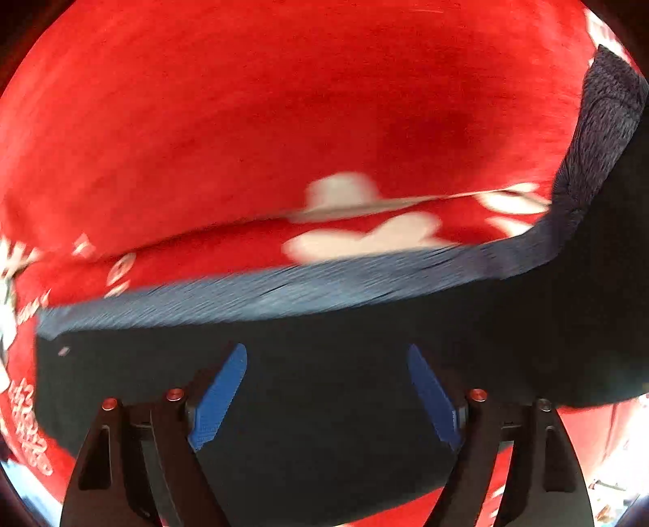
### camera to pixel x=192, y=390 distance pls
Maybe 7.7cm.

